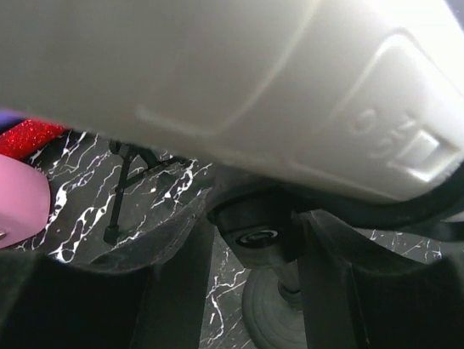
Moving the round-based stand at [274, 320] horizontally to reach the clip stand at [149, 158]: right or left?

left

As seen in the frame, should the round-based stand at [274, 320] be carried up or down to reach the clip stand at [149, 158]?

up

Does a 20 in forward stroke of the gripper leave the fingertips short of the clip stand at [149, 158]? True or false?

false

